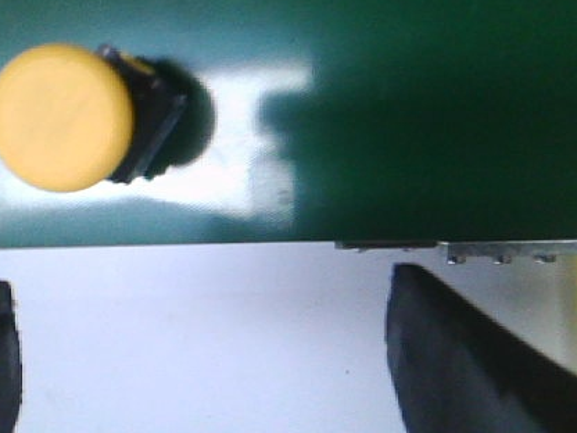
Question: left or right of the gripper, the yellow button?
Options: left | right
Answer: left

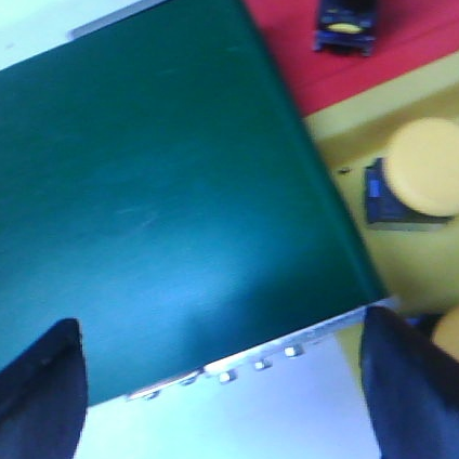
Question: left or right of the gripper, the yellow button at column 438, row 166?
Options: left | right
Answer: right

